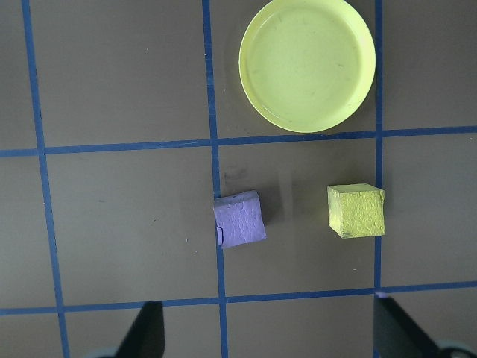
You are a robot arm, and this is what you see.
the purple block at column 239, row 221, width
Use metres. Approx. 0.059 m.
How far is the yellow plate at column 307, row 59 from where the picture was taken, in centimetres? Approx. 47.4 cm.
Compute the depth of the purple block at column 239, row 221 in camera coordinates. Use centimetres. Approx. 44.6 cm.
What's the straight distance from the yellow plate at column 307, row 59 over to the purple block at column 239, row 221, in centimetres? Approx. 24.1 cm.
